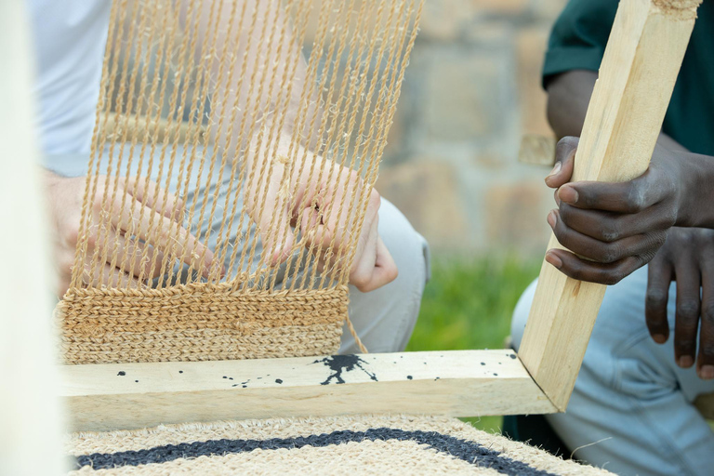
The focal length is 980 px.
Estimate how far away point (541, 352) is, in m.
0.899
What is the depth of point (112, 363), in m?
0.859
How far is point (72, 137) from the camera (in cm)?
123.0
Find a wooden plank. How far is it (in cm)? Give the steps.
Location: (299, 387)
Edges: (61, 394), (534, 383)
Apparent size = √((534 - 61)² + (394 - 383)²) = 473 px
Real size ≈ 42.0 cm
Depth = focal length · real size / apparent size = 980 · 42.0 / 473 = 87.0 cm
